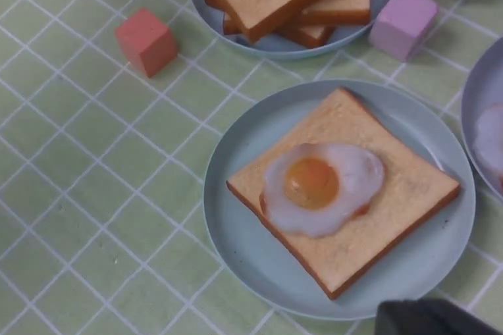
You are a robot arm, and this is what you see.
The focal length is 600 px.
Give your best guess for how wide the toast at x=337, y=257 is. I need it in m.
0.111
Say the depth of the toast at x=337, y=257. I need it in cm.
41.0
